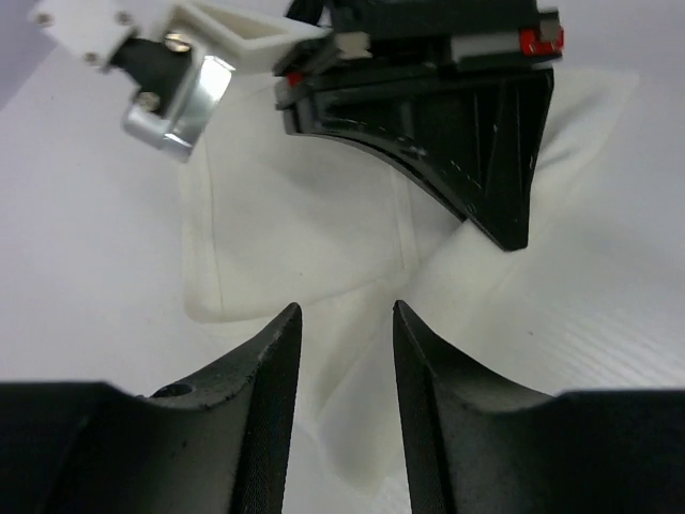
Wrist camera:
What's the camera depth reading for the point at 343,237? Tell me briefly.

Approximately 25.1 cm.

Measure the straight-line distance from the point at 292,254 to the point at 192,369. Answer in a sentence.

That's roughly 9.4 cm.

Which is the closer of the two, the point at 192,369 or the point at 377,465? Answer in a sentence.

The point at 377,465 is nearer the lens.

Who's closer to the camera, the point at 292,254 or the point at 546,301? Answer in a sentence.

The point at 546,301 is nearer.

